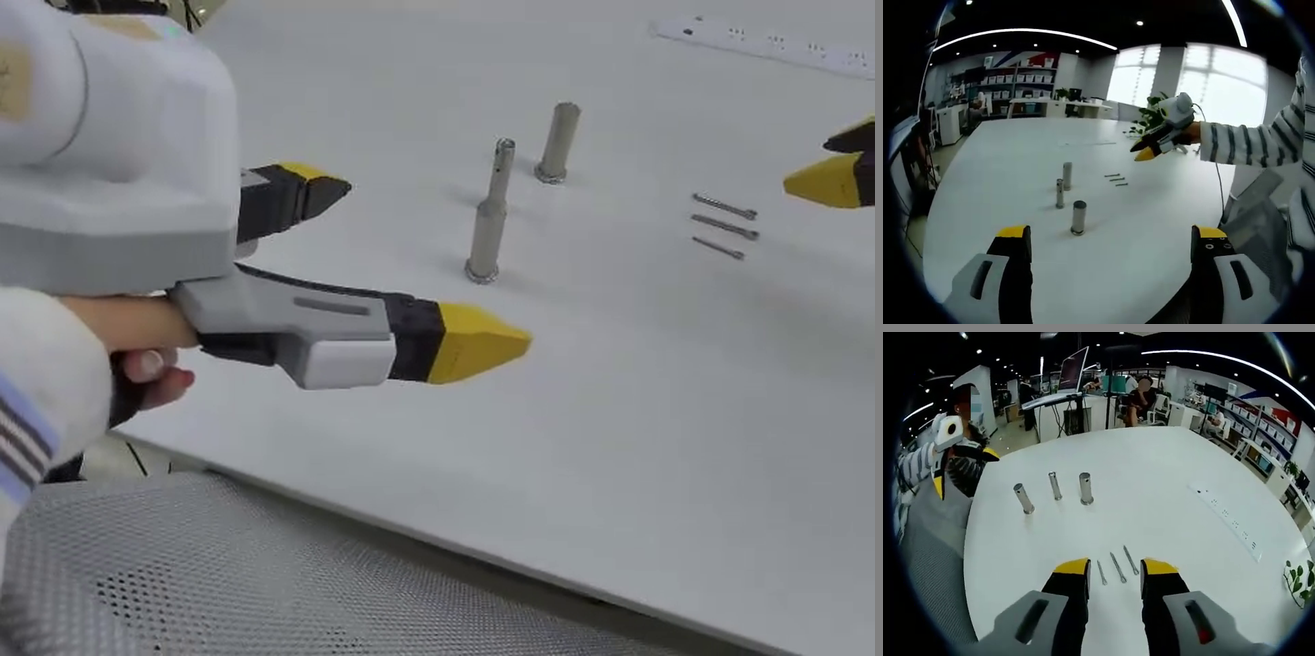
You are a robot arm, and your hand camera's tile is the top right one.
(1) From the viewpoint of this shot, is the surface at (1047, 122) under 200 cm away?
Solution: yep
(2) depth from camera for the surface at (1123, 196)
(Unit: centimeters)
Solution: 34.6 cm.
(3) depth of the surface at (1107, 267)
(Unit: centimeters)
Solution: It's 17.7 cm away.
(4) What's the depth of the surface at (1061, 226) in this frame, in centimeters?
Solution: Depth: 22.7 cm.
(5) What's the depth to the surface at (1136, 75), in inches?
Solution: The surface at (1136, 75) sits about 124.8 in away.
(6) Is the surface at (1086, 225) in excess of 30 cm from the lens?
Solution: nope
